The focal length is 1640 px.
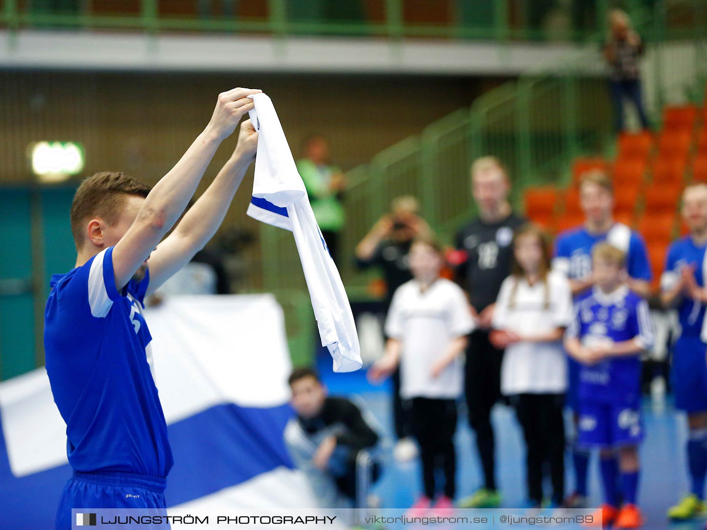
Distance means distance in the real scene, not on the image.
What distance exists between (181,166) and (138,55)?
18106 mm

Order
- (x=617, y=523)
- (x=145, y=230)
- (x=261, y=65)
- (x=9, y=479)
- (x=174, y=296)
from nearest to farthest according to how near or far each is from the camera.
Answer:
1. (x=145, y=230)
2. (x=9, y=479)
3. (x=617, y=523)
4. (x=174, y=296)
5. (x=261, y=65)

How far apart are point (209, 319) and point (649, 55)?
14.9m

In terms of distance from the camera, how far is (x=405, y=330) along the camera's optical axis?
35.9 feet

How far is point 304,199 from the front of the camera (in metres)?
4.68

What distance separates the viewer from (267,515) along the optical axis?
8199mm

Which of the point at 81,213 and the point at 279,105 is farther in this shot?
the point at 279,105

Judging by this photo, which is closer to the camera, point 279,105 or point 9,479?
point 9,479

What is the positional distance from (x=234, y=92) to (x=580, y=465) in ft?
20.3

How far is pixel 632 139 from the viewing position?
22.1 metres

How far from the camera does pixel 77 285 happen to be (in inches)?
163

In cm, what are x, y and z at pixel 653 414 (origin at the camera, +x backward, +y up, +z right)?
(-1611, -147, 295)

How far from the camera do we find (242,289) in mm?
22767

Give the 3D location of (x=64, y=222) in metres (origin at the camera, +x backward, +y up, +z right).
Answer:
(-23.63, 0.62, -4.18)

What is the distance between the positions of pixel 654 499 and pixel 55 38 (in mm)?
12885

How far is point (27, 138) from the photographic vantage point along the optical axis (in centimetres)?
2345

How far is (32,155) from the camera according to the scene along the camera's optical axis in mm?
23501

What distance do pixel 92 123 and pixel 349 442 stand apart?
15.6m

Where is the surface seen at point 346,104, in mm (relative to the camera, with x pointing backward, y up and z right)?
(-26719, 2611, -119)

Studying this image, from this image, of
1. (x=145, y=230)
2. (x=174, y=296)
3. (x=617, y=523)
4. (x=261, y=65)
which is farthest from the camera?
(x=261, y=65)

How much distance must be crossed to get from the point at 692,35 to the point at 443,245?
4495 millimetres

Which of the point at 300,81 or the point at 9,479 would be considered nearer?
the point at 9,479

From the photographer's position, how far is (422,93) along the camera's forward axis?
27.3 metres
